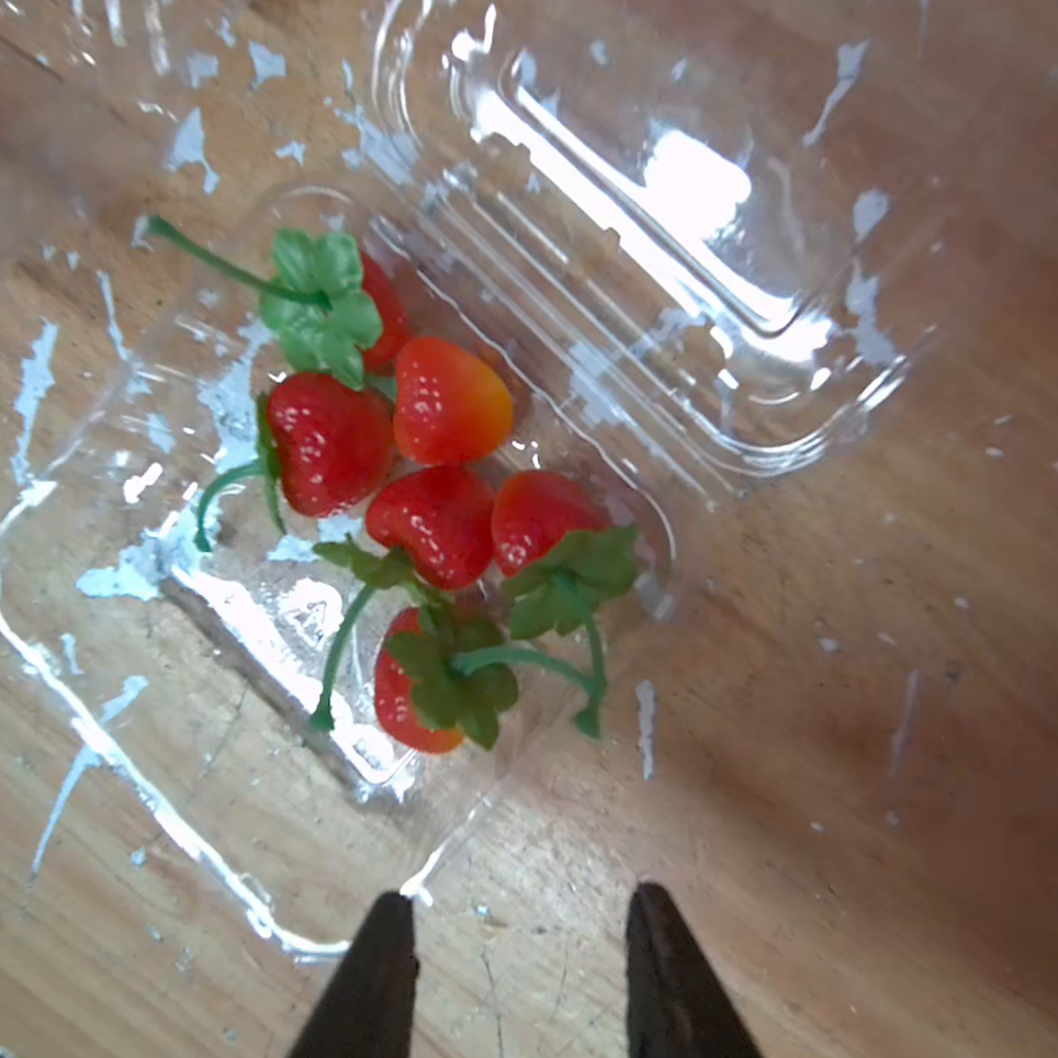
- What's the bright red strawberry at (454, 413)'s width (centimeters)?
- 2.2 cm.
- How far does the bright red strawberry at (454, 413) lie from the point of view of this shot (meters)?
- 0.138 m.
